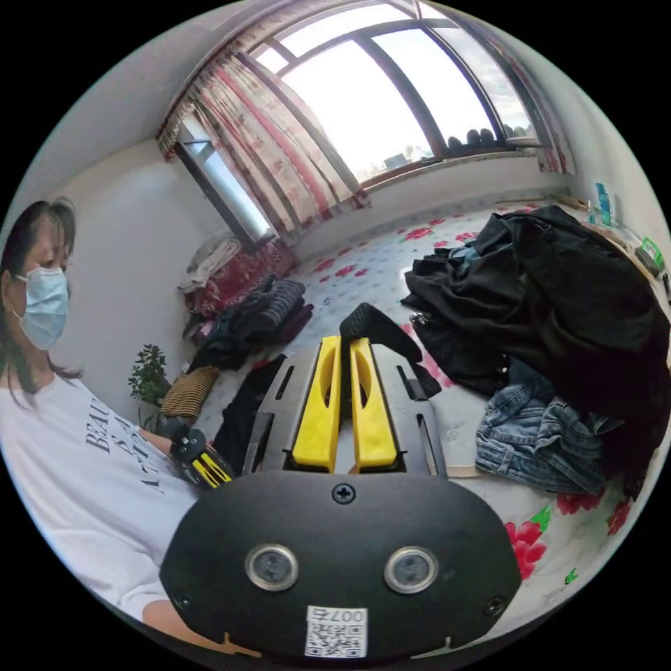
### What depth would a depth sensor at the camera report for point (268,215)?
Close to 6.9 ft.

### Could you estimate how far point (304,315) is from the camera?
About 4.3 ft from the camera.

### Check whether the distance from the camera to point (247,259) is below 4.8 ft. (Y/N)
N

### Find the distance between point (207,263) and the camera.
6.1 ft or so.

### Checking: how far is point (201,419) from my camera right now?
Depth: 3.8 ft.

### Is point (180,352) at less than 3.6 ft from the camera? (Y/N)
N

